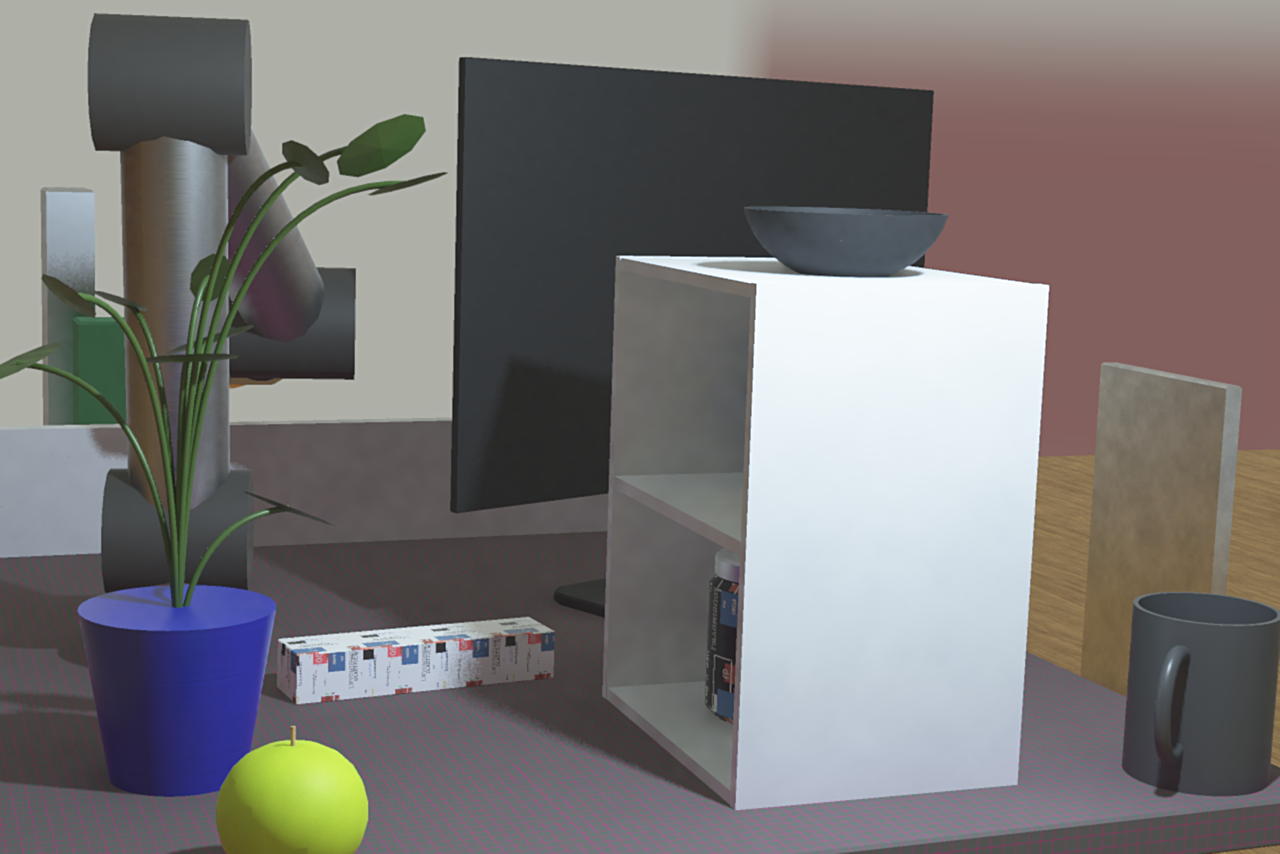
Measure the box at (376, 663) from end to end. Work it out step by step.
Actual span: about 19.8 cm
Edge pixels: (277, 672), (553, 648)
Span in the image = sqrt((553 - 277)^2 + (672 - 648)^2) = 277 px
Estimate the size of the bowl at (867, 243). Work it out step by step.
Actual span: about 10.4 cm
Edge pixels: (758, 239), (930, 246)
Span in the image = sqrt((930 - 758)^2 + (246 - 239)^2) = 172 px
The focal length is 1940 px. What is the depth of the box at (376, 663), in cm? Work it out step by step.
Depth = focal length * actual span / span in the image = 1940 * 19.8 / 277 = 138.7 cm
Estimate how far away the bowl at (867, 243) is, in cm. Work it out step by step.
Depth = focal length * actual span / span in the image = 1940 * 10.4 / 172 = 117.3 cm
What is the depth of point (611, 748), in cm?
124.9
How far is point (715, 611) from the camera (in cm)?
128.0
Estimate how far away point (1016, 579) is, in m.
1.18
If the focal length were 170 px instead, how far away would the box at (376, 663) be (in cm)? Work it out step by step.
Depth = focal length * actual span / span in the image = 170 * 19.8 / 277 = 12.2 cm
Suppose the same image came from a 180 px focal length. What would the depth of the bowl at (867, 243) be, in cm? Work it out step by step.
Depth = focal length * actual span / span in the image = 180 * 10.4 / 172 = 10.9 cm
